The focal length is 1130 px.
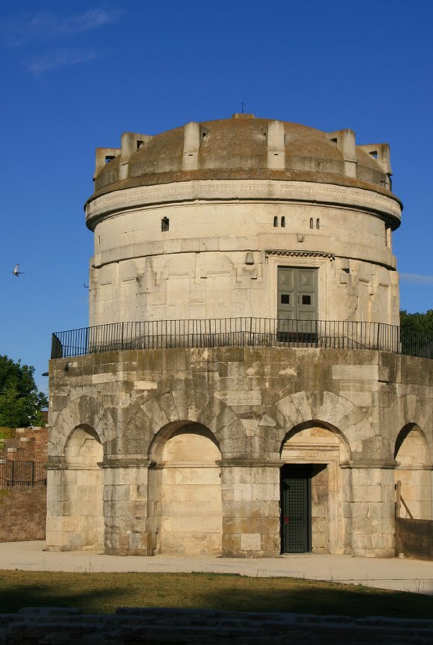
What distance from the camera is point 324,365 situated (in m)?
31.4

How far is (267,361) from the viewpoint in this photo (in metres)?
31.1

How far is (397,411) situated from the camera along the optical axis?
32.4 meters

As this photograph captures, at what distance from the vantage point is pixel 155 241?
34.3 meters

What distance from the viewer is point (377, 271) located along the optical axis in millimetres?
35630

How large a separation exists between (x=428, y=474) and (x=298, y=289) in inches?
269

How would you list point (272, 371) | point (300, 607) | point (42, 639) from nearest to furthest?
point (42, 639), point (300, 607), point (272, 371)

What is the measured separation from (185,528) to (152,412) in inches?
141

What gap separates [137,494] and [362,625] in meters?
17.4

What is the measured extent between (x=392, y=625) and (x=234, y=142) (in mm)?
21684

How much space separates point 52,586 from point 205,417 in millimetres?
9944

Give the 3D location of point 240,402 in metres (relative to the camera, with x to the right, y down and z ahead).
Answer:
(0.66, 2.20, 31.03)

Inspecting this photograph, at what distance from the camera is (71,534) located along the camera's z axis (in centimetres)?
3389

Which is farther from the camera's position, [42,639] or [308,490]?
[308,490]

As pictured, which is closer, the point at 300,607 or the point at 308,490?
the point at 300,607

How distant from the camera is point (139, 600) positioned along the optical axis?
19.3m

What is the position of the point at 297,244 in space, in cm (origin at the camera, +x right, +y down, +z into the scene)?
(242, -233, 3368)

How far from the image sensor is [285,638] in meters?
14.5

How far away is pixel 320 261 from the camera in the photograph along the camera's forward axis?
112ft

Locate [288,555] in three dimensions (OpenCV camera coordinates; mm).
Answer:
(1990, 6423, 31166)

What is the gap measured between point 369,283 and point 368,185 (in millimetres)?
3059

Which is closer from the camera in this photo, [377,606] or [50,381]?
[377,606]

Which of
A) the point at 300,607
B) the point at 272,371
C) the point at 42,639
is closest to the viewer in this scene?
the point at 42,639
